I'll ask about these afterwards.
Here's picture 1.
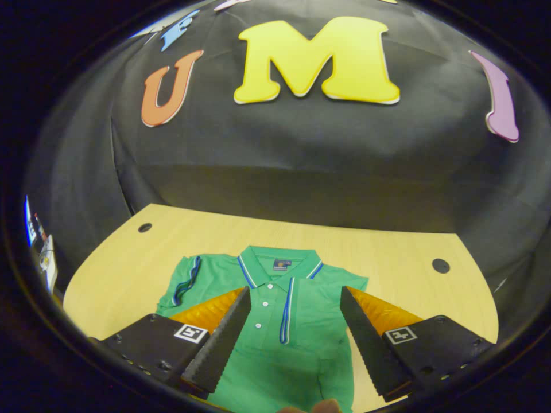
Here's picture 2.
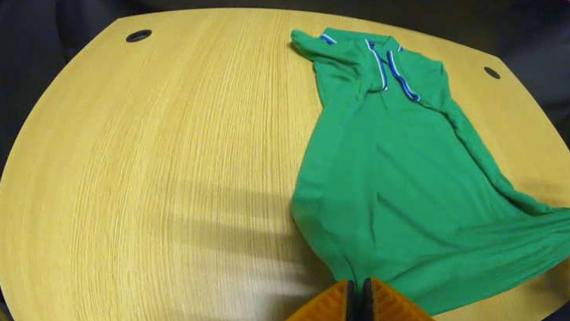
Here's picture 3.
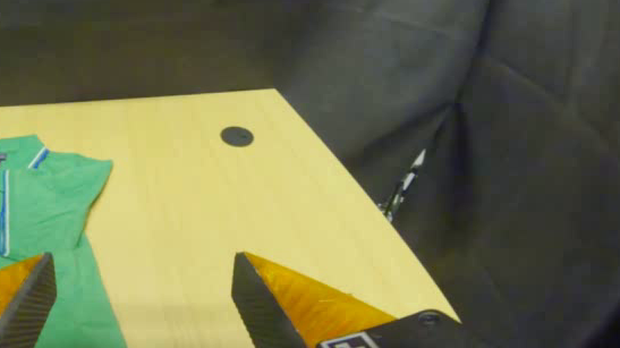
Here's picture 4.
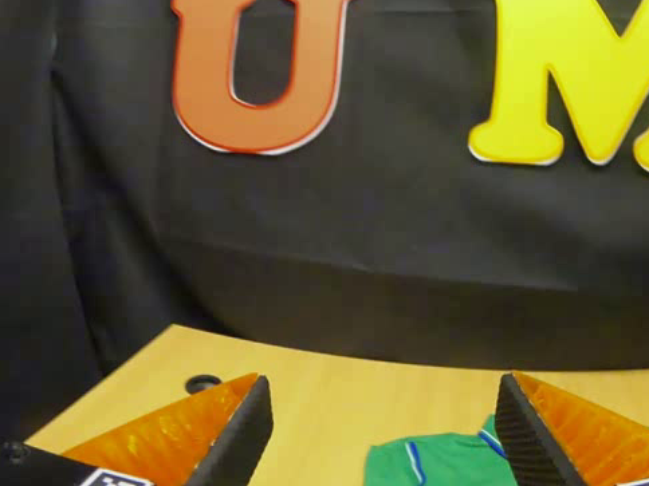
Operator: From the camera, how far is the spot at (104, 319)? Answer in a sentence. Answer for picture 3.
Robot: The spot at (104, 319) sits about 28.1 centimeters away.
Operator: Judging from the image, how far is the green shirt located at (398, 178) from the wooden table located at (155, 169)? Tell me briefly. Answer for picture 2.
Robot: Approximately 26.9 centimeters.
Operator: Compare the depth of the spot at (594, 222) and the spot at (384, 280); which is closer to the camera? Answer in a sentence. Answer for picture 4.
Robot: That's the spot at (594, 222).
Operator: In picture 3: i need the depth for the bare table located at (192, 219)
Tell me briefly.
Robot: Close to 41.4 centimeters.
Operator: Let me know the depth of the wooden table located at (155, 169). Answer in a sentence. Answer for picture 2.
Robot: It's roughly 26.3 centimeters from the lens.
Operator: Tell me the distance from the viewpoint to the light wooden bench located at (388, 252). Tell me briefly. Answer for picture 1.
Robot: Maybe 35.7 centimeters.
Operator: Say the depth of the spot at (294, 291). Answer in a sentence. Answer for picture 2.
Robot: It's about 19.2 centimeters away.
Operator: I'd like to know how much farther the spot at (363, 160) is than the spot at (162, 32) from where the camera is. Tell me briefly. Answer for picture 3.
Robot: By about 36.2 centimeters.
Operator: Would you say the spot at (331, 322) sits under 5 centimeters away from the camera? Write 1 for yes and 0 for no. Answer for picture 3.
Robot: 0
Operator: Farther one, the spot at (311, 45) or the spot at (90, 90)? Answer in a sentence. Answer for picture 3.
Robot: The spot at (311, 45) is the more distant one.
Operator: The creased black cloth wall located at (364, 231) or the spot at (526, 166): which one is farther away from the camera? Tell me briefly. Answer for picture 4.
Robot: the creased black cloth wall located at (364, 231)
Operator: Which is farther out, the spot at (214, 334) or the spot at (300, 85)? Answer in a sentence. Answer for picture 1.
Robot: The farther one is the spot at (300, 85).
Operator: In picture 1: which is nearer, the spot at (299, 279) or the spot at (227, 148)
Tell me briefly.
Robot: Should be the spot at (299, 279).
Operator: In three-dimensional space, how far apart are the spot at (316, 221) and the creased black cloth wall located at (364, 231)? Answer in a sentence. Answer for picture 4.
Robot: They're about 6.3 centimeters apart.
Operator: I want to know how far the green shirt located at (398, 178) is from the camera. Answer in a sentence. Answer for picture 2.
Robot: I'd say 23.5 centimeters.
